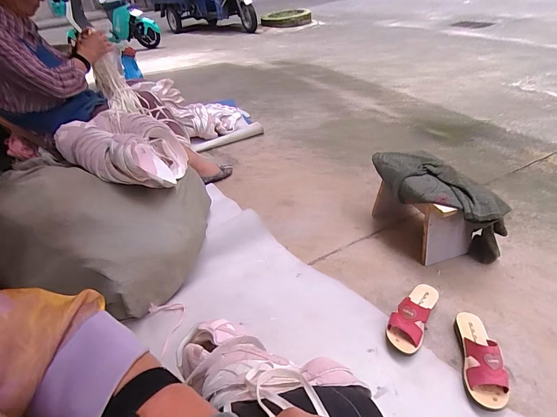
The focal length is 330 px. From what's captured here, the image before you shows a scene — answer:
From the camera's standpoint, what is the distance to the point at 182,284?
957 mm

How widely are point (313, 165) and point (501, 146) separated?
0.941 metres

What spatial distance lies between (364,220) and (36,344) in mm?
1095

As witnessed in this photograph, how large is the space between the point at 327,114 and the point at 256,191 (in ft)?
3.107

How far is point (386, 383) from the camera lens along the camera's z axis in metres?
0.753

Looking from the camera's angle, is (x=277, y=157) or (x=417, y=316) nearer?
(x=417, y=316)

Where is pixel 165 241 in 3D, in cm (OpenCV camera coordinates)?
(-33.2, 9.6, 95.7)

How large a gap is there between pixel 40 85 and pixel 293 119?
4.431 feet

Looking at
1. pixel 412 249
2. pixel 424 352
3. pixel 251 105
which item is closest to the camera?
pixel 424 352

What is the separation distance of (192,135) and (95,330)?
5.490ft

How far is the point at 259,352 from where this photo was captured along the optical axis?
46.5cm

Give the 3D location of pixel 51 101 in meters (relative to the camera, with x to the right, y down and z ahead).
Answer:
(-0.746, -0.354, 1.075)

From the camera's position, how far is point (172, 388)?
0.794ft

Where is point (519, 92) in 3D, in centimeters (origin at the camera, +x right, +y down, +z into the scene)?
(165.9, -79.7, 224.4)

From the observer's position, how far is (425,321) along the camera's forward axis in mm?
839

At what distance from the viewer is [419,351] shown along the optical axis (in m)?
0.802

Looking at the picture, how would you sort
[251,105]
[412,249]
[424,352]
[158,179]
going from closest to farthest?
[424,352]
[158,179]
[412,249]
[251,105]

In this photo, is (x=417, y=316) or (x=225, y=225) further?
(x=225, y=225)

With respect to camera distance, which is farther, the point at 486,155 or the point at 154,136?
the point at 486,155

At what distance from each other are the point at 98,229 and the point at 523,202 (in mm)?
1480

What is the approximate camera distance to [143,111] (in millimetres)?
1265

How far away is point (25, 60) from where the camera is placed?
101.0 cm

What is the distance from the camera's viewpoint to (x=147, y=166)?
39.61 inches
